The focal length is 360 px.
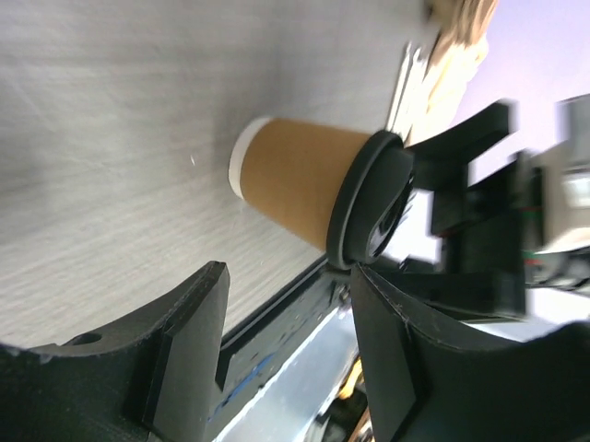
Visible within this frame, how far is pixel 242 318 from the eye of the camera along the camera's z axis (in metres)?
0.342

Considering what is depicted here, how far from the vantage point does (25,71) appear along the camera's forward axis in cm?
12.4

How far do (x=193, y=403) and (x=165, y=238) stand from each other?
0.434 feet

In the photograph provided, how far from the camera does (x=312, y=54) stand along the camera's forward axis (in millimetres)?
269

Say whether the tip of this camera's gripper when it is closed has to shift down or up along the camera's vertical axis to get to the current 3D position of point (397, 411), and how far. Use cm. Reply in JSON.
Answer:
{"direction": "down", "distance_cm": 2.5}

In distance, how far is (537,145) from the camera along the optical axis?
67.2 centimetres

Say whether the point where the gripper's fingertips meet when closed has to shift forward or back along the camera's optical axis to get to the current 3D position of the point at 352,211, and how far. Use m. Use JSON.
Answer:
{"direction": "forward", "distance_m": 0.042}

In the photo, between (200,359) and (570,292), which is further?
(570,292)

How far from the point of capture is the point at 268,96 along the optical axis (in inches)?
9.62

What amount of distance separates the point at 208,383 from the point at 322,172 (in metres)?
0.122

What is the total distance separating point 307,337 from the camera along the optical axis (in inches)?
20.88

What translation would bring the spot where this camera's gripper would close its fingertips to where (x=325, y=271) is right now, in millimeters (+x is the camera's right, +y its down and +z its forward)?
(45, 49, 355)

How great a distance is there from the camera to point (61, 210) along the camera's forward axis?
0.154 metres

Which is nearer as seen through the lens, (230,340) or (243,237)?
(243,237)

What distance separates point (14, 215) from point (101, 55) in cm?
7.2

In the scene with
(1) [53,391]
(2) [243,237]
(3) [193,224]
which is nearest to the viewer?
(1) [53,391]

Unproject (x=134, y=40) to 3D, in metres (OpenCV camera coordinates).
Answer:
(-0.069, -0.077, 0.152)

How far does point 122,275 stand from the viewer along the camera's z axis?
19.7cm

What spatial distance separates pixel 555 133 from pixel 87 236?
0.767 meters

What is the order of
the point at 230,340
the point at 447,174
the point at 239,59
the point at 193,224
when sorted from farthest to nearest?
1. the point at 230,340
2. the point at 447,174
3. the point at 193,224
4. the point at 239,59

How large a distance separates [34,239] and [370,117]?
0.354 metres

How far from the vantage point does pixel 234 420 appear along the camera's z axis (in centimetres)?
41.6

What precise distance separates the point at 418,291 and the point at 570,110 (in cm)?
11.8

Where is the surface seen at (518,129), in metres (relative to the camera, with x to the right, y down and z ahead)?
(0.423, -0.178, 0.681)

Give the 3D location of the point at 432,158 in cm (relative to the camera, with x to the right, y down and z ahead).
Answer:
(9.3, -4.4, 24.5)

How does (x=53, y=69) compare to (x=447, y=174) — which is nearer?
(x=53, y=69)

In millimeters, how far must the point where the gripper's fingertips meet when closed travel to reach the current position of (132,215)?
92
